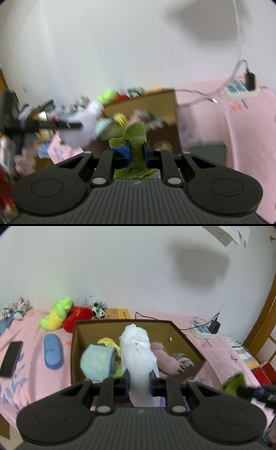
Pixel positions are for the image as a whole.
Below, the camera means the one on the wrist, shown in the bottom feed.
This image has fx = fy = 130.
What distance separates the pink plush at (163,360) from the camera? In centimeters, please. 28.8 cm
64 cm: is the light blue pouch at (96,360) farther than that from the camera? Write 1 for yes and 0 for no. 0
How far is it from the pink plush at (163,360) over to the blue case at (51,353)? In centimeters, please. 32.8 cm
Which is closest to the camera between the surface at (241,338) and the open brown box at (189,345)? the open brown box at (189,345)
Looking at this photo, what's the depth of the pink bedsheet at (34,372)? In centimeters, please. 27.6 cm
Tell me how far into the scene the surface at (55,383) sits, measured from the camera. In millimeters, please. 287 mm
